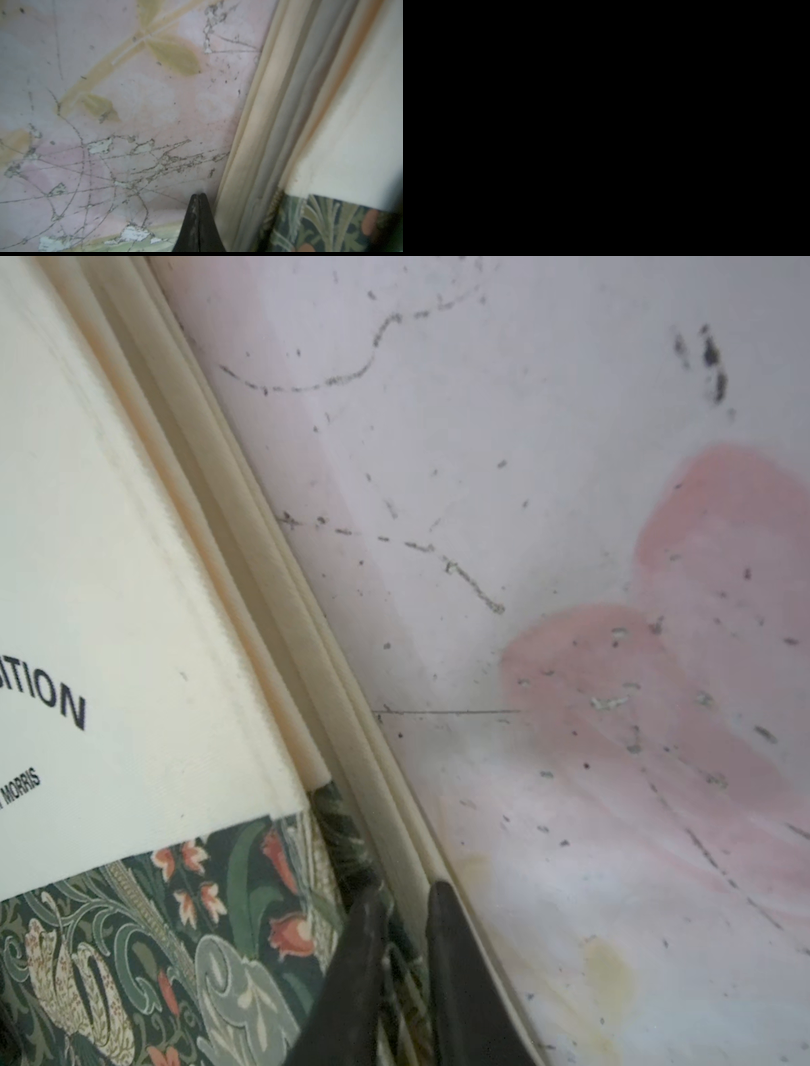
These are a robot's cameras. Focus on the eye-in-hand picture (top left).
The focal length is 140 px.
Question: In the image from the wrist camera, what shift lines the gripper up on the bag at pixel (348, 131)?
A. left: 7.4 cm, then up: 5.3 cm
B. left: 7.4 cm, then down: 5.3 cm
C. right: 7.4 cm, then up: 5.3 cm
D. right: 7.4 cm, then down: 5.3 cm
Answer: C. right: 7.4 cm, then up: 5.3 cm

